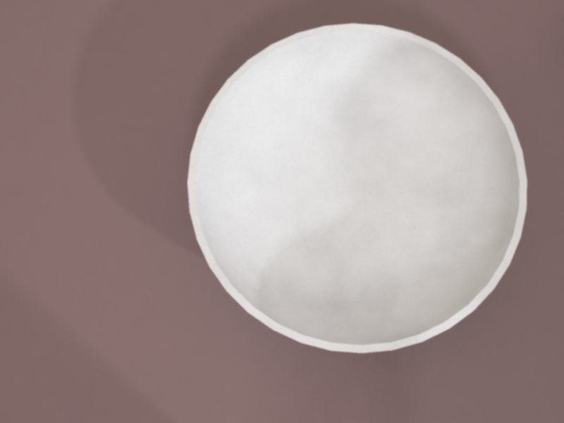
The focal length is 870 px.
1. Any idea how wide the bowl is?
approximately 13.7 cm
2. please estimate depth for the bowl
approximately 38.4 cm
